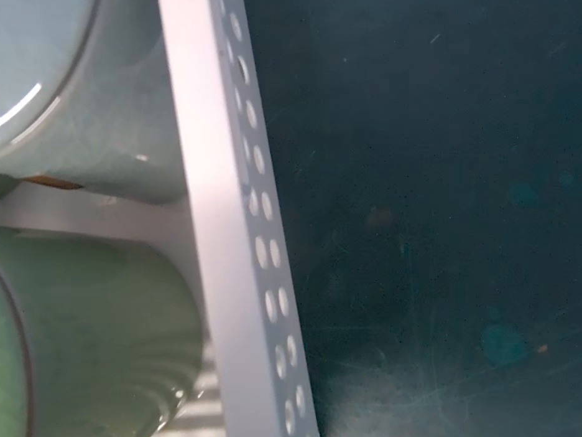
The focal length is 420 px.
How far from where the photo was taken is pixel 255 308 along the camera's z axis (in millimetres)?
78

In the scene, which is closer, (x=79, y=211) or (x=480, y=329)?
(x=480, y=329)

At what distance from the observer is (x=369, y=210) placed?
155 mm

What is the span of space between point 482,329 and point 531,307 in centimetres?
1.6

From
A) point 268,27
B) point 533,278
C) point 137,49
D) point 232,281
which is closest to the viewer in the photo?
point 232,281

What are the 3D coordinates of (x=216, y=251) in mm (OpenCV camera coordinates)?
(-15, 6, 81)

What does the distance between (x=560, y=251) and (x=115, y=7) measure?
0.144 m

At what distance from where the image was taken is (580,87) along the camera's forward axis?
5.66 inches

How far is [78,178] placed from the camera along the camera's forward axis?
5.30 inches

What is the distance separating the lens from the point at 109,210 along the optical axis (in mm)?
180

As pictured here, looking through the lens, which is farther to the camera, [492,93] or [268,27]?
[268,27]

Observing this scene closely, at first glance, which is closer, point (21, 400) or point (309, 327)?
point (21, 400)

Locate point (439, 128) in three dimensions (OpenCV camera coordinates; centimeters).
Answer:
(5.1, -2.8, 15.3)

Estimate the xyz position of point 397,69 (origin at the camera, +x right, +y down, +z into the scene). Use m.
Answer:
(0.037, -0.049, 0.159)

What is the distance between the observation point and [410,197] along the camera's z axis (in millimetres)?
152

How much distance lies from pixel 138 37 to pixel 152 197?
0.068 meters

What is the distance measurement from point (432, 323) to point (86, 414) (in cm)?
11.3

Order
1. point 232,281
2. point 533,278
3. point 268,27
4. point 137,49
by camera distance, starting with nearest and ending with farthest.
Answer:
point 232,281 → point 137,49 → point 533,278 → point 268,27

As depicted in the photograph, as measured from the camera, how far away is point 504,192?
145mm

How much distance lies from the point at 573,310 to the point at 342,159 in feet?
0.290

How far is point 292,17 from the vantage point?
171 millimetres

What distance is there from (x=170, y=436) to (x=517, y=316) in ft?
0.445

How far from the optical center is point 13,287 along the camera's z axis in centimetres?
9.8
